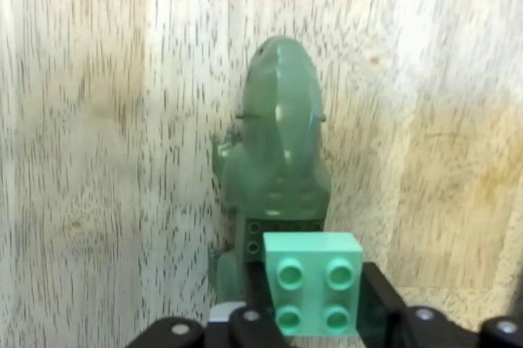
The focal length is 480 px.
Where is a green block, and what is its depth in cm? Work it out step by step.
Location: (313, 259)
Opposite edges: (313, 232), (313, 335)
Size in the image = 335 - 232 = 103 px
Actual size ≈ 3.5 cm
Distance = focal length * actual size / size in the image = 480 * 3.5 / 103 = 16.3 cm
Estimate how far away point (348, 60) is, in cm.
21.7
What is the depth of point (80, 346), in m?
0.24
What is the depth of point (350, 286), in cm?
16.0
